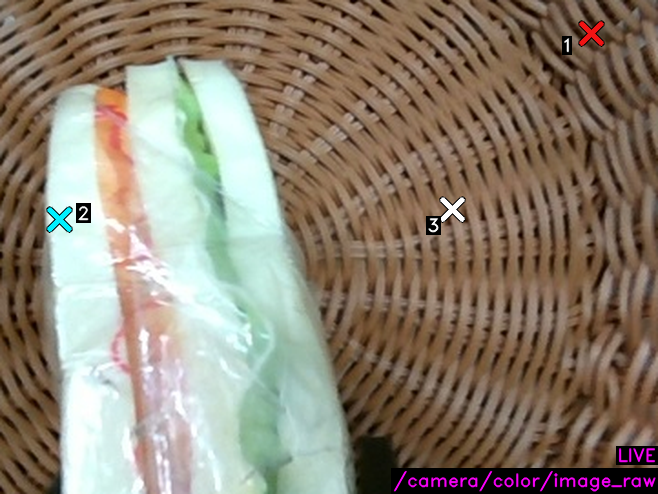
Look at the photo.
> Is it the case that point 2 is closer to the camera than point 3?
yes
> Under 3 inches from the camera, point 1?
no
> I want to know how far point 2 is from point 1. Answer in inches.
Around 5.6 inches.
